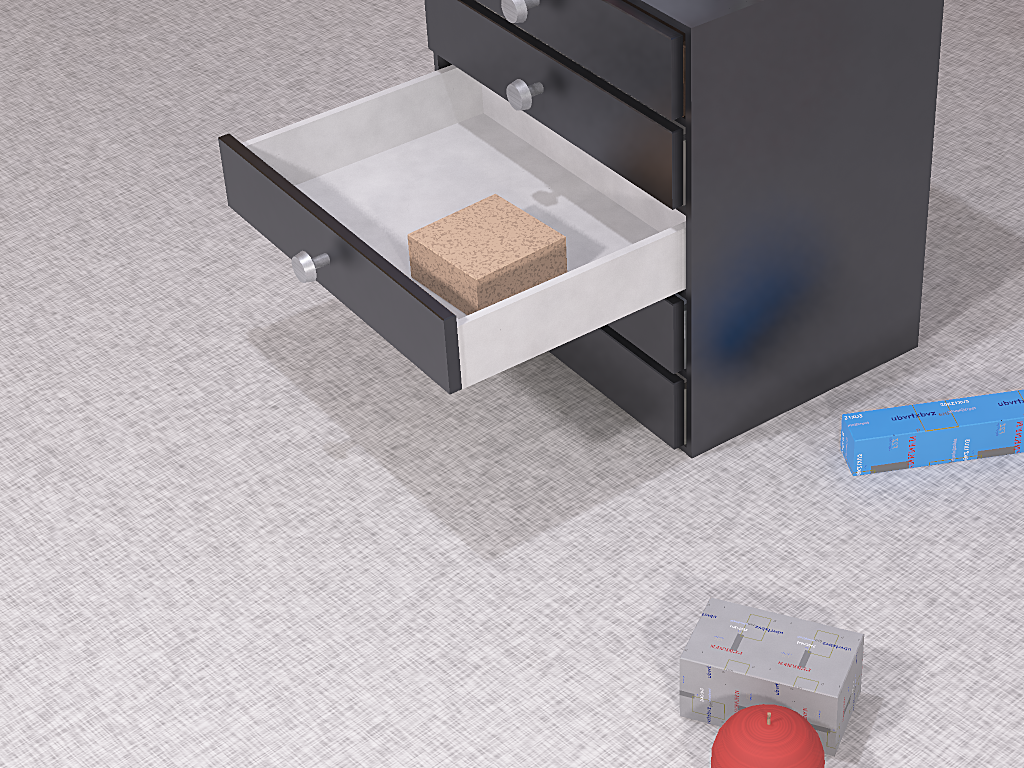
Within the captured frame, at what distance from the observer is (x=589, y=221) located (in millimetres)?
1919

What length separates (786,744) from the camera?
1.539m

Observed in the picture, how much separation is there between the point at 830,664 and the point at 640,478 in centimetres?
34.1

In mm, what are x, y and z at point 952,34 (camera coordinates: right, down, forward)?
(524, -416, 2546)

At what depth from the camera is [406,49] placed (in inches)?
101.82

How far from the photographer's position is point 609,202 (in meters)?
1.943

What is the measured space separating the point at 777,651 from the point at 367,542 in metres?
0.402

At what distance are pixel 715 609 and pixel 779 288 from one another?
344 millimetres

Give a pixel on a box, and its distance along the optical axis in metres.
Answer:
[485, 254], 1.800 metres

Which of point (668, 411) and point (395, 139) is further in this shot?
point (395, 139)

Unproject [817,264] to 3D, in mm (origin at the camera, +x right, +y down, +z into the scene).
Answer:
(271, -106, 1897)

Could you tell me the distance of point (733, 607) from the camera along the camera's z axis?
1.671m

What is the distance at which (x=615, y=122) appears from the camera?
179.3 cm

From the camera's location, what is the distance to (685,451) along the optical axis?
193.0 centimetres

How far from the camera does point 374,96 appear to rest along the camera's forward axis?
2.004 metres

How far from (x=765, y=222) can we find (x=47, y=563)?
26.99 inches

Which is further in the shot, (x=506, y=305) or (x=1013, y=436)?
(x=1013, y=436)

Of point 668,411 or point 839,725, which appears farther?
point 668,411
